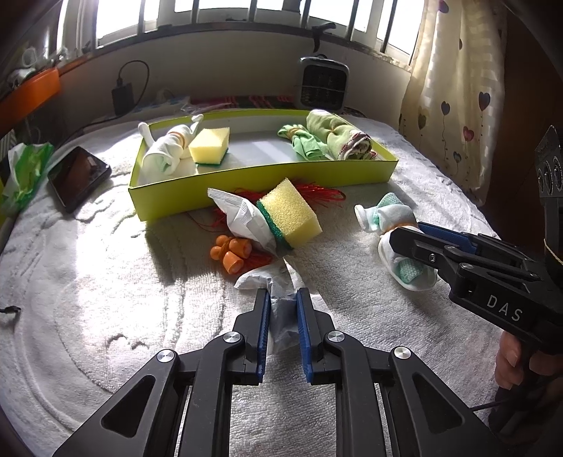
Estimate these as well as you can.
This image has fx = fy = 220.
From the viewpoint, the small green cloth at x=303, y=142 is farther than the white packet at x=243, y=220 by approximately 11.4 centimeters.
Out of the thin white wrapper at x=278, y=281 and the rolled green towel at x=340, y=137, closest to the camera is the thin white wrapper.
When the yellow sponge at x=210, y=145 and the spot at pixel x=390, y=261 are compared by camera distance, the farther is the yellow sponge at x=210, y=145.
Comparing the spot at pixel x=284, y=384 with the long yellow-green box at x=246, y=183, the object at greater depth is the long yellow-green box at x=246, y=183.
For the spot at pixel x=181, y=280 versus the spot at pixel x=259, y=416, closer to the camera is the spot at pixel x=259, y=416.
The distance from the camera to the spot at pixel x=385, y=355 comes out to 6.7 centimeters.
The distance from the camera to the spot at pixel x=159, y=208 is 15.1 centimeters.
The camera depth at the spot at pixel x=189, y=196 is 15.4 centimeters.
